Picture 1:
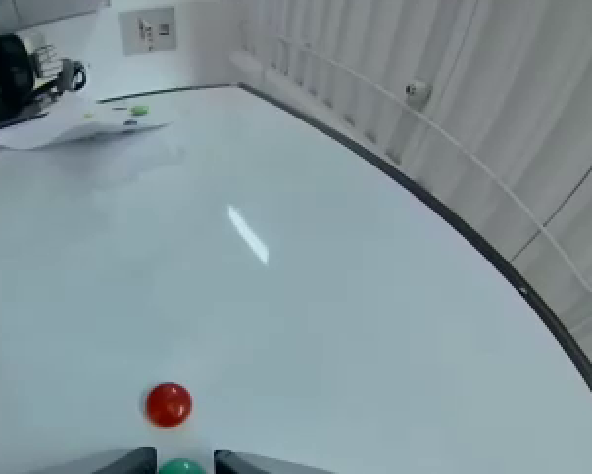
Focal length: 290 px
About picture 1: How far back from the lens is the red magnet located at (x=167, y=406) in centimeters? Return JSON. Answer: {"result_cm": 9.8}
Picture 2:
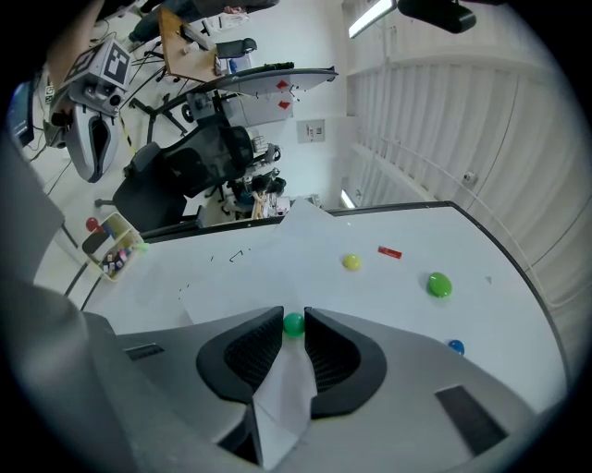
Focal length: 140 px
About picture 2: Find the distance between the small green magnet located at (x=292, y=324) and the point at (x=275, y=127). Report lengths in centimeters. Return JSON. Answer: {"result_cm": 346.4}
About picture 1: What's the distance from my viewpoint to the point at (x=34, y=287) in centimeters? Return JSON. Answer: {"result_cm": 13.7}
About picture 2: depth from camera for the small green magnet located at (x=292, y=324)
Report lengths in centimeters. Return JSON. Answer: {"result_cm": 9.4}
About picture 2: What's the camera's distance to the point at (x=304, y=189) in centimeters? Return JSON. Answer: {"result_cm": 380.9}
